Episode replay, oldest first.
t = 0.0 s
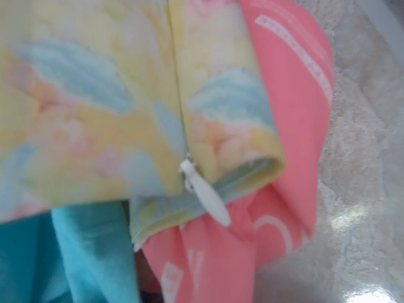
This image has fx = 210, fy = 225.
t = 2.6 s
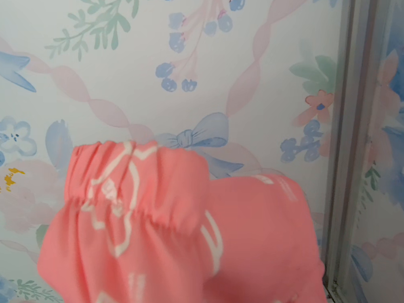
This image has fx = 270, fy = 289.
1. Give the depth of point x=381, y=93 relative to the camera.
The camera is 42.8 cm from point x=381, y=93.
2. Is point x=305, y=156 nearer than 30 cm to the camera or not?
No
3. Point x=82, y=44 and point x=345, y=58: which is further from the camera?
I think point x=345, y=58.
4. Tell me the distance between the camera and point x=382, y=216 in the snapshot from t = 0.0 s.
13.4 cm from the camera.
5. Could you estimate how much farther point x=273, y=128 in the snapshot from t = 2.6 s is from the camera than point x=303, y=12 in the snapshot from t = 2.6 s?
Depth difference is 8.0 cm.
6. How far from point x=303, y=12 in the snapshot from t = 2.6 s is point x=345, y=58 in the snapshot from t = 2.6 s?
Straight line: 8.5 cm.
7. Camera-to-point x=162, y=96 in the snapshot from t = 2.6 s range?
42.0 cm or so.
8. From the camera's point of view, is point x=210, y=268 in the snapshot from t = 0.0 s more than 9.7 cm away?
No
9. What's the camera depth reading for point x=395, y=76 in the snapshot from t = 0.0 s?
13.0 cm, roughly.
